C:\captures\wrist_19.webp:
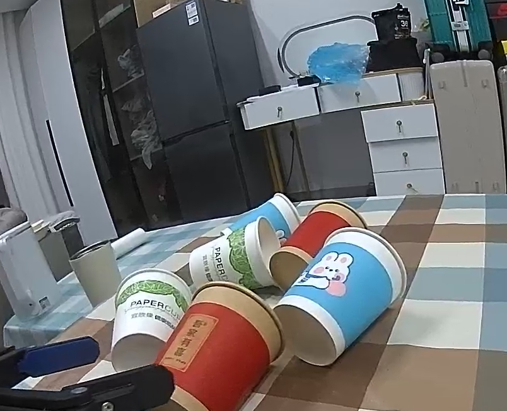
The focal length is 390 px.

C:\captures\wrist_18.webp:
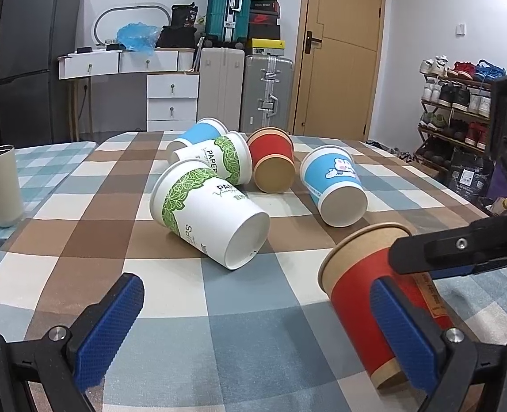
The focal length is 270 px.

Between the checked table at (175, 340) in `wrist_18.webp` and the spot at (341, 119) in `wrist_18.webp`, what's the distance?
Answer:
Roughly 3.15 metres.
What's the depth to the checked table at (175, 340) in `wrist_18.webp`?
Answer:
Close to 0.17 metres.
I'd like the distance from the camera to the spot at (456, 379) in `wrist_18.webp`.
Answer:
Depth: 0.04 metres.
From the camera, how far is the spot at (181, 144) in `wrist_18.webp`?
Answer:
Its depth is about 0.40 metres.
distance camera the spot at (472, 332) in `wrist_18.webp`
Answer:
Estimated at 0.17 metres.
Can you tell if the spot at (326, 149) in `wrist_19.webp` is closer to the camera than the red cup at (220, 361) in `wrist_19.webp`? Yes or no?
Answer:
no
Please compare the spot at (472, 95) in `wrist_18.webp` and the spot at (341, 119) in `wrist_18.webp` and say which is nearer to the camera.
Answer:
The spot at (472, 95) in `wrist_18.webp` is the nearer one.
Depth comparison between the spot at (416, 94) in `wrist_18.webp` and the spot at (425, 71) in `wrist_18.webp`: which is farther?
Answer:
The spot at (416, 94) in `wrist_18.webp` is the farther one.
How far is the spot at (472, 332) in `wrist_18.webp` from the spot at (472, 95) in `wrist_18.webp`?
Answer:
Straight line: 2.20 metres.
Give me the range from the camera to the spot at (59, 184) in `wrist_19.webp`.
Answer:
Somewhere near 3.59 metres.
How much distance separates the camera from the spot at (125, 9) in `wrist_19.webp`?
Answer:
That's 2.85 metres.
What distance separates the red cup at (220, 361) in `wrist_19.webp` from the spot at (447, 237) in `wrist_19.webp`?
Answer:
0.32 metres
